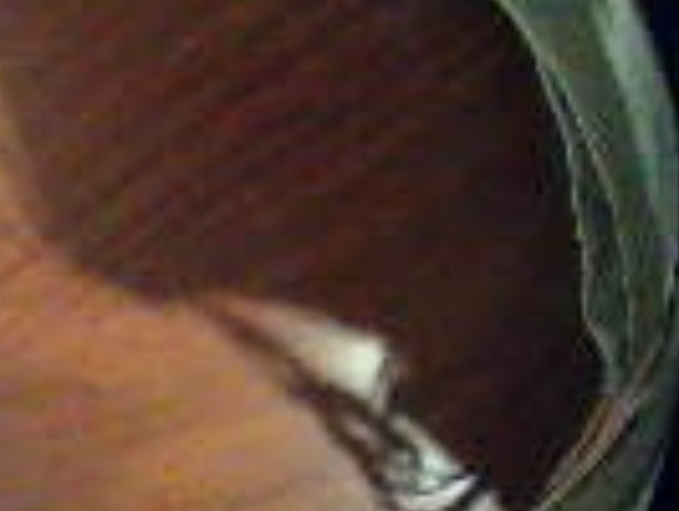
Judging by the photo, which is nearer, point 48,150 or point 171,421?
point 48,150

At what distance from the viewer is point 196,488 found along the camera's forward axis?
8.4 cm

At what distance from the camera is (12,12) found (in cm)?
4.9

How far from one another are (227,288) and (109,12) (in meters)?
0.055

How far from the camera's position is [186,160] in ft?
0.216

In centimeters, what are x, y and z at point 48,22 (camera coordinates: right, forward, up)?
(-4.5, 5.2, 4.6)

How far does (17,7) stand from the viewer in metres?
0.049

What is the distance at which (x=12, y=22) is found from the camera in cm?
5.0

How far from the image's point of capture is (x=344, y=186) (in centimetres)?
7.5

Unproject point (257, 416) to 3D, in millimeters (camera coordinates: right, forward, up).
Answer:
(-14, 82, -33)

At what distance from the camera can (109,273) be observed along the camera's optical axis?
6.6 cm

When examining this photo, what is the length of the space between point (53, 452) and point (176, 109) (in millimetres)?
87

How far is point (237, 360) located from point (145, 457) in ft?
0.111

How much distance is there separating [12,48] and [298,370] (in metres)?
0.086

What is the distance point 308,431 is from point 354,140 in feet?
0.186

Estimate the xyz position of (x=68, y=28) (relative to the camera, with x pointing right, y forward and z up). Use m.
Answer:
(-0.041, 0.054, 0.044)

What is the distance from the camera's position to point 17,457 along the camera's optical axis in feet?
0.233

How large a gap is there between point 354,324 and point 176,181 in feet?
0.140

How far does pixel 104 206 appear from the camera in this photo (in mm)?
63
